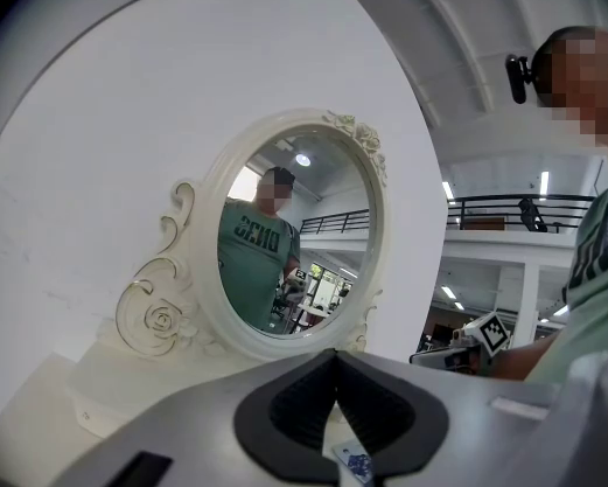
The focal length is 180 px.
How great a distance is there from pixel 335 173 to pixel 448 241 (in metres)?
3.222

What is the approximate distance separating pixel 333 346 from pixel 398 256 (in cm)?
43.2

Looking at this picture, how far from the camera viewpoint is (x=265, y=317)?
390 mm

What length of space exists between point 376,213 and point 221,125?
510mm

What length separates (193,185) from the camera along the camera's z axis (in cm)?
27.8

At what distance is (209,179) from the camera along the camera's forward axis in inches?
11.62

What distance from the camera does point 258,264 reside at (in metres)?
0.385

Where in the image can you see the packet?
[356,467]

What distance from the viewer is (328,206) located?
1.644 feet

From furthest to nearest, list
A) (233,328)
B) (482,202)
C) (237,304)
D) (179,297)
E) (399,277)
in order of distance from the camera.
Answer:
(482,202)
(399,277)
(237,304)
(233,328)
(179,297)

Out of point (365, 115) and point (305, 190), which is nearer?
point (305, 190)

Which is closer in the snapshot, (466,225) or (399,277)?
(399,277)

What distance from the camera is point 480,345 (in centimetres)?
18.2

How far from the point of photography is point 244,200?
354 mm

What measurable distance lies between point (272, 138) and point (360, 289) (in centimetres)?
48.0

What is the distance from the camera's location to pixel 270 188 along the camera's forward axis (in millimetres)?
397

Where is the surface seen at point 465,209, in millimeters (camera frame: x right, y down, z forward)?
(3235, -795, 2727)

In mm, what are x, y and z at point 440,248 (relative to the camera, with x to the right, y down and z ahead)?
(966, 13, 1035)
